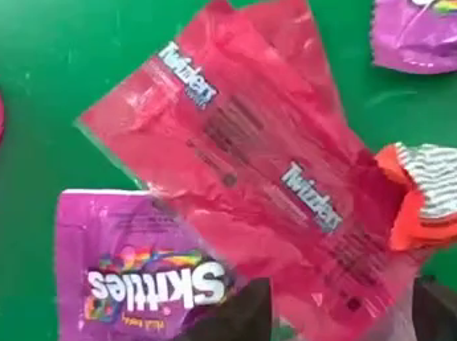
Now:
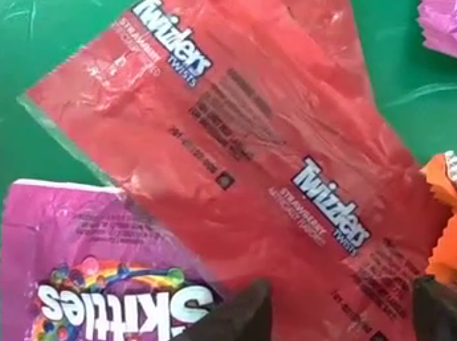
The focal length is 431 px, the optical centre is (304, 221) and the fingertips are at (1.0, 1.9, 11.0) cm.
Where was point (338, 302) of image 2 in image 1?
[320, 274]
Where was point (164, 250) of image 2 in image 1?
[185, 236]
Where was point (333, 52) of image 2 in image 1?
[306, 73]
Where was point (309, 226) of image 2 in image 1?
[294, 214]
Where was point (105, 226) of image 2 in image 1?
[137, 221]
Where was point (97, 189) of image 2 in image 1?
[129, 193]
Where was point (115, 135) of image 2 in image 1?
[146, 148]
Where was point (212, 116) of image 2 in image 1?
[219, 132]
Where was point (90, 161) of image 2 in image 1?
[128, 170]
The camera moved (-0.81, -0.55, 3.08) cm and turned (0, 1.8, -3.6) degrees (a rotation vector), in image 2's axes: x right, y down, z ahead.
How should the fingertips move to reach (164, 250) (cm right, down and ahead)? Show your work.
Same point in image 1: (185, 236)
Lens distortion: small
With the camera's turn undone = (185, 236) rotated by (0, -1.8, 3.6) degrees = (170, 228)
Shift in y = 228 - 250 = -22 px
Pixels from centre = 228 - 221 = 7 px
Depth = (focal length * move down - pixels from centre * move ahead) / shift = (431 * (-0.55) - 7 * 3.08) / (-22) = (-237.05 - 21.56) / (-22) = -258.61 / (-22) = 11.8 cm
Right of the camera = (x - centre x) * depth / focal length = (164 - 304) * 11.8 / 431 = -3.8 cm
Down from the camera = (y - centre y) * depth / focal length = (250 - 221) * 11.8 / 431 = 0.8 cm
Offset = (right, down, depth) - fingertips = (-3.8, 0.8, 11.8) - (1.0, 1.9, 11.0) = (-4.8, -1.1, 0.8) cm
Between the fingers? maybe
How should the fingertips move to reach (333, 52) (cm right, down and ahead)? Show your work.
Same point in image 1: (306, 73)
Lens distortion: small
With the camera's turn undone = (306, 73) rotated by (0, -1.8, 3.6) degrees = (302, 73)
Shift in x = 302 - 333 = -31 px
Pixels from centre = 302 - 304 = -2 px
Depth = (focal length * move right - pixels from centre * move ahead) / shift = (431 * (-0.81) - (-2) * 3.08) / (-31) = (-349.11 - (-6.16)) / (-31) = -342.95 / (-31) = 11.1 cm
Right of the camera = (x - centre x) * depth / focal length = (333 - 304) * 11.1 / 431 = 0.7 cm
Down from the camera = (y - centre y) * depth / focal length = (52 - 221) * 11.1 / 431 = -4.4 cm
Offset = (right, down, depth) - fingertips = (0.7, -4.4, 11.1) - (1.0, 1.9, 11.0) = (-0.3, -6.3, 0.1) cm
Between the fingers? no
